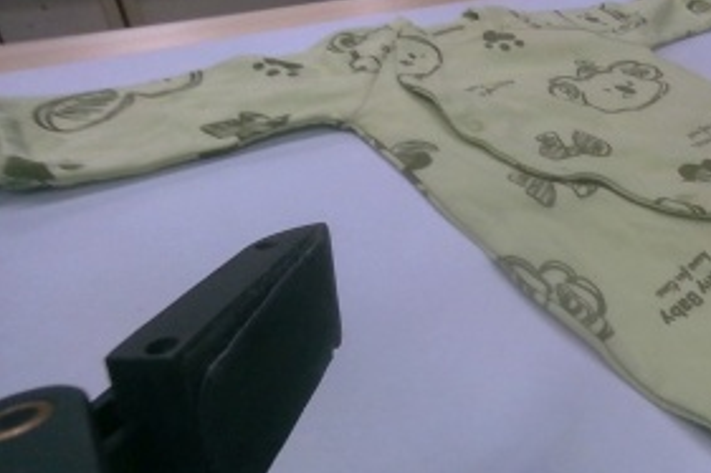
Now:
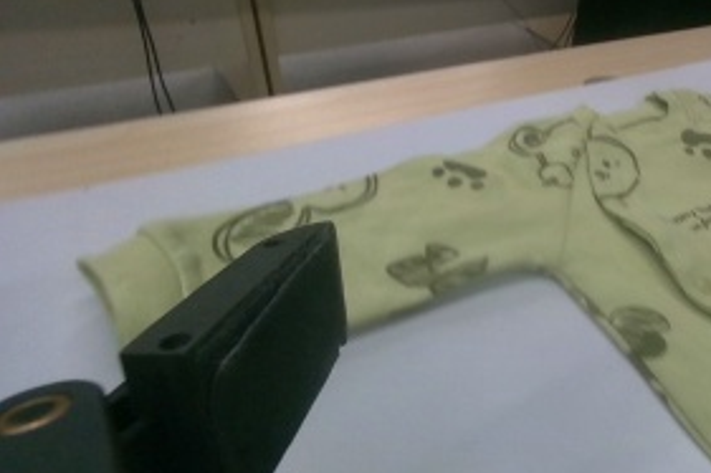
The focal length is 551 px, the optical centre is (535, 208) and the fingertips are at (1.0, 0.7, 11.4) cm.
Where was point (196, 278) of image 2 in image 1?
[16, 135]
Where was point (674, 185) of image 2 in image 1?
[470, 69]
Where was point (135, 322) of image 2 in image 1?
out of view
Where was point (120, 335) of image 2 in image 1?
out of view
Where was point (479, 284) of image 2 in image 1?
[282, 133]
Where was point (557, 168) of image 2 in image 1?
[367, 59]
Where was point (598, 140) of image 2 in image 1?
[406, 38]
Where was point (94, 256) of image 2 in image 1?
out of view
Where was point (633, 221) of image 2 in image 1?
[424, 88]
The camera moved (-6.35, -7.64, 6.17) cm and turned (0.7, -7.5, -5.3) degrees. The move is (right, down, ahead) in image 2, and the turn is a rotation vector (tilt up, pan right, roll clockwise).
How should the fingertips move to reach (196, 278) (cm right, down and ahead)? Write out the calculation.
Match in image 1: (16, 135)
Lens distortion: small
Corrected for the turn = (16, 135) rotated by (-0.7, 7.5, 5.3) degrees = (146, 109)
Parallax in y = 109 - 278 = -169 px
Pixels from centre = 109 - 208 = -99 px
Depth = (focal length * move down - pixels from centre * move ahead) / parallax = (551 * (-7.64) - (-99) * 6.17) / (-169) = (-4209.64 - (-610.83)) / (-169) = -3598.81 / (-169) = 21.3 cm
Right of the camera = (x - centre x) * depth / focal length = (196 - 535) * 21.3 / 551 = -13.1 cm
Down from the camera = (y - centre y) * depth / focal length = (278 - 208) * 21.3 / 551 = 2.7 cm
From the fingertips = (right, down, depth) - fingertips = (-13.1, 2.7, 21.3) - (1.0, 0.7, 11.4) = (-14.1, 2.0, 9.9) cm
Would closing now pinch that exact spot? no
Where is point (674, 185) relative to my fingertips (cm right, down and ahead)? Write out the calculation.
Match in image 1: (470, 69)
Lens distortion: small
Corrected for the turn = (470, 69) rotated by (-0.7, 7.5, 5.3) degrees = (555, 75)
Parallax in x = 555 - 674 = -119 px
Pixels from centre = 555 - 535 = 20 px
Depth = (focal length * move right - pixels from centre * move ahead) / parallax = (551 * (-6.35) - 20 * 6.17) / (-119) = (-3498.85 - 123.4) / (-119) = -3622.25 / (-119) = 30.4 cm
Right of the camera = (x - centre x) * depth / focal length = (674 - 535) * 30.4 / 551 = 7.7 cm
Down from the camera = (y - centre y) * depth / focal length = (185 - 208) * 30.4 / 551 = -1.3 cm
From the fingertips = (right, down, depth) - fingertips = (7.7, -1.3, 30.4) - (1.0, 0.7, 11.4) = (6.7, -2.0, 19.0) cm
Would closing now pinch that exact spot? no
